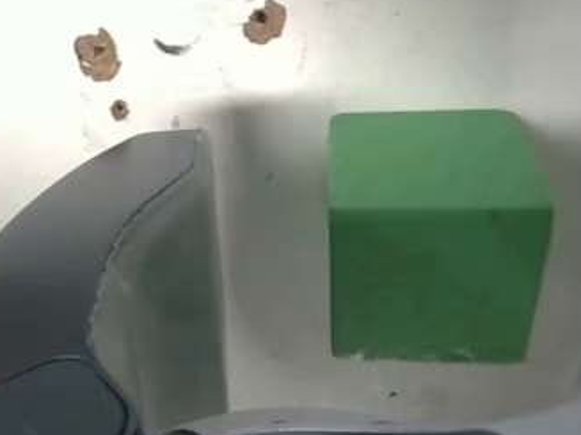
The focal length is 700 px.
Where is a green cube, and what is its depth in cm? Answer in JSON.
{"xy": [439, 228], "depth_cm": 12.6}
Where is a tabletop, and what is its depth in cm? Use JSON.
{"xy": [100, 54], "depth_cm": 16.2}
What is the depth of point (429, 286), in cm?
13.1
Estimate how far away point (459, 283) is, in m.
0.130
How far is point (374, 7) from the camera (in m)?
0.147
